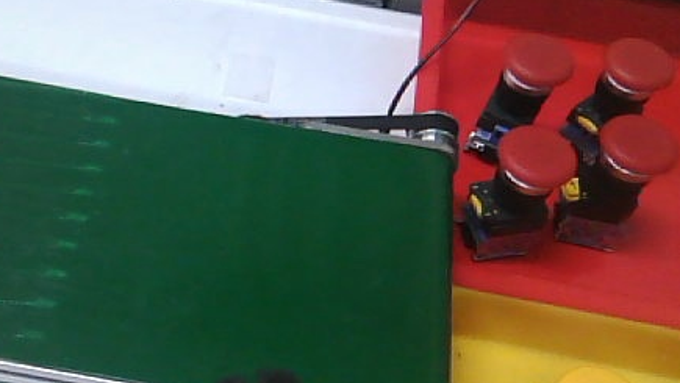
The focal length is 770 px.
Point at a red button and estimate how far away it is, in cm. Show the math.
Position in the image: (536, 157)
Opposite edges: (511, 132), (561, 182)
Size in the image = √((561 - 511)² + (182 - 132)²) = 71 px
Real size ≈ 3.5 cm
Distance = focal length · real size / size in the image = 770 · 3.5 / 71 = 38.0 cm
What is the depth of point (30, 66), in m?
0.488
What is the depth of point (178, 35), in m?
0.514
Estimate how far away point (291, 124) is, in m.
0.384
